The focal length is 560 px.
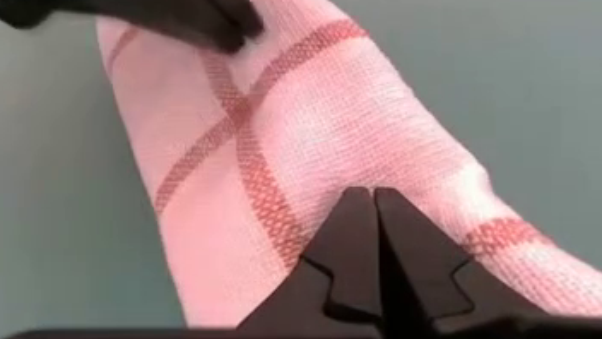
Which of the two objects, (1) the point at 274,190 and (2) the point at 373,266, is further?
(1) the point at 274,190

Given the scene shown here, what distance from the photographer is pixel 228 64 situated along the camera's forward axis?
0.137m

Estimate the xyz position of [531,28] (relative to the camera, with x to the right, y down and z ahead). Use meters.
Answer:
(0.060, -0.037, 0.142)

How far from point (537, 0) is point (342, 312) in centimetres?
11.9

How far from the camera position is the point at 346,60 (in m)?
0.124

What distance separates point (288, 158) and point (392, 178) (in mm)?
23

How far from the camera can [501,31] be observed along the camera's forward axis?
143mm

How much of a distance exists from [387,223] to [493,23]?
8.3cm

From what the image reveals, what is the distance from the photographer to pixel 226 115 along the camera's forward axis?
13.2 cm

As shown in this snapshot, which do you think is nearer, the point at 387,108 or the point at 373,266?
the point at 373,266

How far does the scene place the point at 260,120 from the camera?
0.127 m

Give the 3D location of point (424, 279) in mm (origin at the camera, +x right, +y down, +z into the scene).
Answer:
(15, 14, 70)

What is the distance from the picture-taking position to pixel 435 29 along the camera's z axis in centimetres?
14.9

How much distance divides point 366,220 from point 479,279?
2.4 centimetres

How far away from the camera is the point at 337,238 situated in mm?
82

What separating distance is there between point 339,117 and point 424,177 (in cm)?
2.3

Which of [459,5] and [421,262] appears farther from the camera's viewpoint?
[459,5]

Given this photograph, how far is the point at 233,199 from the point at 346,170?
2.6cm

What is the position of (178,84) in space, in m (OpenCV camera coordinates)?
(-0.031, -0.022, 0.141)

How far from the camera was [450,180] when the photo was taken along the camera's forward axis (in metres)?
0.107

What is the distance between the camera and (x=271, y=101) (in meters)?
0.128
